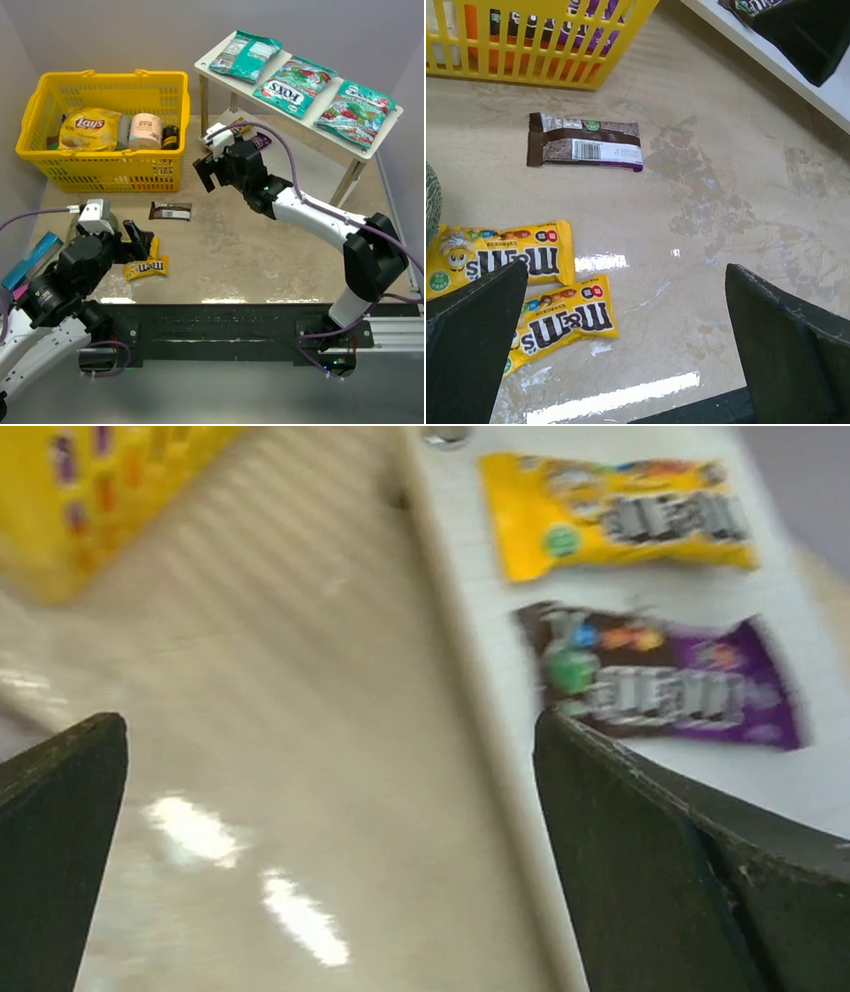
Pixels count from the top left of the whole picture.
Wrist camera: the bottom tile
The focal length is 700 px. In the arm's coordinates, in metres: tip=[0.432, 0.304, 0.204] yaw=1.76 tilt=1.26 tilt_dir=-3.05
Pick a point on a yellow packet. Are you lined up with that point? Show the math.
Yellow packet: pixel (626, 517)
Spot straight below the gripper: (218, 824)
Error right in the picture ≈ 0.165 m
Error up in the picture ≈ 0.131 m
Picture right, in the arm's axes = (cos(yaw), sin(yaw)) = (cos(1.76), sin(1.76)) = (-0.188, 0.982)
Picture up, in the arm's axes = (-sin(yaw), cos(yaw)) = (-0.982, -0.188)
Move = error right × picture right + error up × picture up = 0.165 × (-0.188, 0.982) + 0.131 × (-0.982, -0.188) = (-0.160, 0.137) m
New position = tip + move = (0.432, 0.304) + (-0.160, 0.137) = (0.272, 0.441) m
Distance to move = √((-0.160)² + 0.137²) = 0.211 m
Lined up (within 0.02 m)? 0.211 ≥ 0.02, so no
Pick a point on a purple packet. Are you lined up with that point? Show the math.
Purple packet: pixel (664, 679)
Spot straight below the gripper: (218, 824)
Error right in the picture ≈ 0.176 m
Error up in the picture ≈ 0.057 m
Picture right, in the arm's axes = (cos(yaw), sin(yaw)) = (cos(1.76), sin(1.76)) = (-0.188, 0.982)
Picture up, in the arm's axes = (-sin(yaw), cos(yaw)) = (-0.982, -0.188)
Move = error right × picture right + error up × picture up = 0.176 × (-0.188, 0.982) + 0.057 × (-0.982, -0.188) = (-0.089, 0.162) m
New position = tip + move = (0.432, 0.304) + (-0.089, 0.162) = (0.343, 0.466) m
Distance to move = √((-0.089)² + 0.162²) = 0.185 m
Lined up (within 0.02 m)? 0.185 ≥ 0.02, so no
